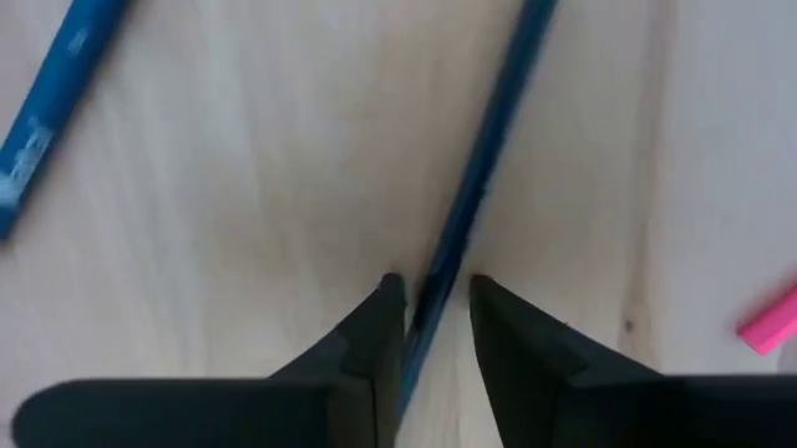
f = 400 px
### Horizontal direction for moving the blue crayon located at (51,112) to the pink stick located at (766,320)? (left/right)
right

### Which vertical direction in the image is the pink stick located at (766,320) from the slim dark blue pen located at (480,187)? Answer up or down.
down

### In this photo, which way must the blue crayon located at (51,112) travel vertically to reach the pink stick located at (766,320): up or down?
down

